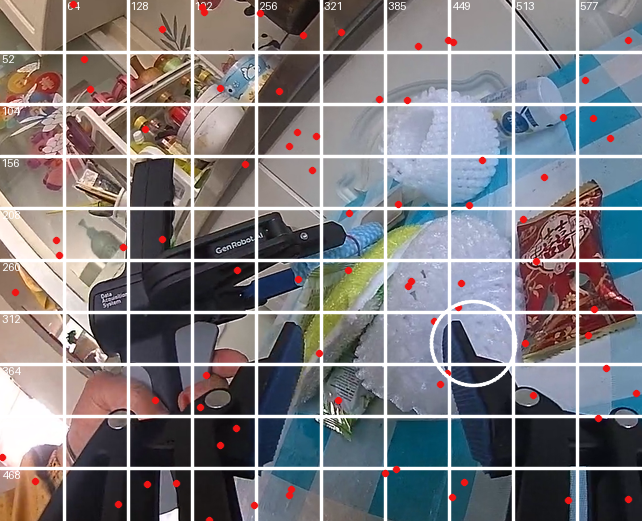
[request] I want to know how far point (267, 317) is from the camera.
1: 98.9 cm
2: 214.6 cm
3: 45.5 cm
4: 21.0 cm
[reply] 1: 98.9 cm
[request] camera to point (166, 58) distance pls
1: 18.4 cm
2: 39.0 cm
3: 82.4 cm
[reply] 3: 82.4 cm
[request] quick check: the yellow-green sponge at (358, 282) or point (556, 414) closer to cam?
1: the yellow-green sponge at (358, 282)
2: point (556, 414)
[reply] 2: point (556, 414)
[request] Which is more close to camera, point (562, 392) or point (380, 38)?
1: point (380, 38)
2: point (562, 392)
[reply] 2: point (562, 392)
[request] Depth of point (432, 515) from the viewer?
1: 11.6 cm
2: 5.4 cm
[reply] 1: 11.6 cm
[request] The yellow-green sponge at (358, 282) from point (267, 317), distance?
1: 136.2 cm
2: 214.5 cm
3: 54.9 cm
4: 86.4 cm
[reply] 4: 86.4 cm
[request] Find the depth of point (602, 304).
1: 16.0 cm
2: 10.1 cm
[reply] 2: 10.1 cm
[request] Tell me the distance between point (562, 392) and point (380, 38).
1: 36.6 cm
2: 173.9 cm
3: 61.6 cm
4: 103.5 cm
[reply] 1: 36.6 cm
